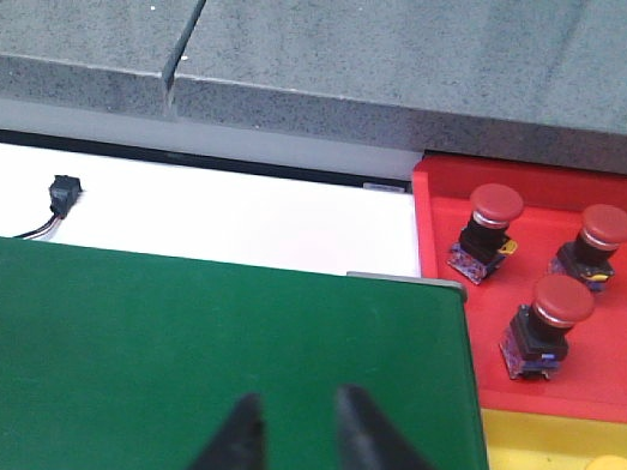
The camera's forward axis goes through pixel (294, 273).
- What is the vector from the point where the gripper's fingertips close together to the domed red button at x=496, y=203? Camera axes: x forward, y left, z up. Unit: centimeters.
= (31.0, -14.2, 8.3)
